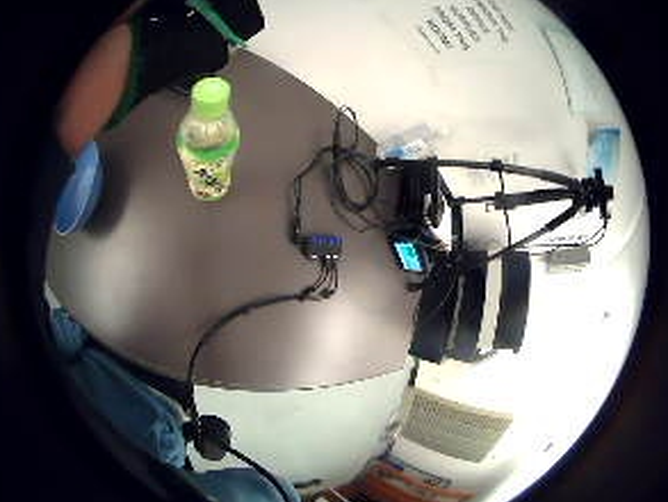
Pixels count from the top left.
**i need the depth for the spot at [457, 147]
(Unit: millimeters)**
412 mm

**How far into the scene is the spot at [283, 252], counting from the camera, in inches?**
12.8 in

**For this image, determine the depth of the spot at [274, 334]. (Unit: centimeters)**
30.6 cm

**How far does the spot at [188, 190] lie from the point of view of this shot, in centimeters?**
22.3 cm

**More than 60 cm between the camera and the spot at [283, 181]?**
no

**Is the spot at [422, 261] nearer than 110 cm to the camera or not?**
yes

